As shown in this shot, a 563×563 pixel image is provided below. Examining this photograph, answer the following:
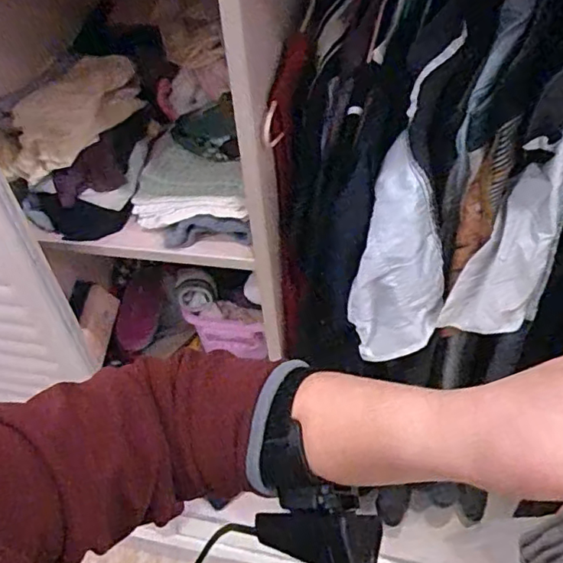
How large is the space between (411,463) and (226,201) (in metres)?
0.507

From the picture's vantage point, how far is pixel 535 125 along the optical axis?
571 millimetres

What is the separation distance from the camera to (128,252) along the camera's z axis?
742mm

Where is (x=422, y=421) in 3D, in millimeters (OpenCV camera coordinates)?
(63, 62, 255)

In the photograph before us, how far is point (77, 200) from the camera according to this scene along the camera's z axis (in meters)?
0.754

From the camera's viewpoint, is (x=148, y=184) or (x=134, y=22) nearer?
(x=148, y=184)

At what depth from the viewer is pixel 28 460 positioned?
263 mm

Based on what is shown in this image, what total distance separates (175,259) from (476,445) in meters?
0.552

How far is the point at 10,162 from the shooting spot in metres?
0.754

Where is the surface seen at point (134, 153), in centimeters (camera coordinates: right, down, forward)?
(-20.7, -18.1, 76.4)

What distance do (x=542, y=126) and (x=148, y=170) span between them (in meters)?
0.491

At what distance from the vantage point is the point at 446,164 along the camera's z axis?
670mm

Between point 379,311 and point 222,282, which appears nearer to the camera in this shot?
point 379,311

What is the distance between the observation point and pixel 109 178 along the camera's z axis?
73.8cm

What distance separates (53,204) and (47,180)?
0.135 feet

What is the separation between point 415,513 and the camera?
1266 mm

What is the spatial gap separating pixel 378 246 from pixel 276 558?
35.50 inches

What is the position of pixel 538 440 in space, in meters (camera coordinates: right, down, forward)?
(0.101, 0.062, 0.226)

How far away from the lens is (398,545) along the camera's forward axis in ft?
4.099

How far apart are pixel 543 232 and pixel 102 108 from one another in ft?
2.004

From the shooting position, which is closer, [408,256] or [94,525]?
[94,525]

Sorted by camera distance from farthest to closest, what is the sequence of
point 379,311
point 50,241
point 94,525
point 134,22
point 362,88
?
point 134,22 → point 50,241 → point 379,311 → point 362,88 → point 94,525

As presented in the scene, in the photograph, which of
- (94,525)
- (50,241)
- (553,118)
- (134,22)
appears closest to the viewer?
(94,525)
